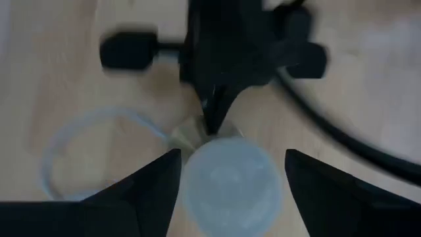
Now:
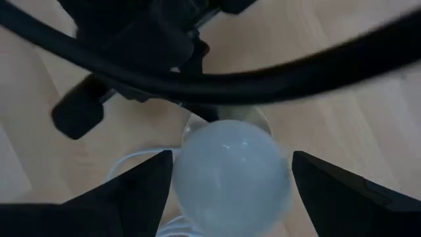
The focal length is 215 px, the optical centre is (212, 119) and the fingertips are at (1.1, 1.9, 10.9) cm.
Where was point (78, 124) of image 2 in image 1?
[119, 59]
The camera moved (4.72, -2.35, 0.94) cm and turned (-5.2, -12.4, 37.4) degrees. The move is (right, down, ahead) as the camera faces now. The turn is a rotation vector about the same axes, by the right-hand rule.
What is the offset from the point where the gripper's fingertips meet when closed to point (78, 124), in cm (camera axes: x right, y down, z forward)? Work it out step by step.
Same point in image 1: (119, 59)
Lens distortion: small
Corrected for the turn = (119, 59) rotated by (5.2, 12.4, -37.4) degrees = (145, 96)
Parallax in x = 145 - 78 = 67 px
Pixels from centre = 145 - 212 = -67 px
Depth = (focal length * move right - pixels from centre * move ahead) / parallax = (215 * 4.72 - (-67) * 0.94) / 67 = (1014.8 - (-62.98)) / 67 = 1077.78 / 67 = 16.1 cm
Right of the camera = (x - centre x) * depth / focal length = (78 - 212) * 16.1 / 215 = -10.0 cm
Down from the camera = (y - centre y) * depth / focal length = (124 - 119) * 16.1 / 215 = 0.4 cm
From the fingertips = (right, down, depth) - fingertips = (-10.0, 0.4, 16.1) - (1.1, 1.9, 10.9) = (-11.1, -1.5, 5.2) cm
Between the fingers? no
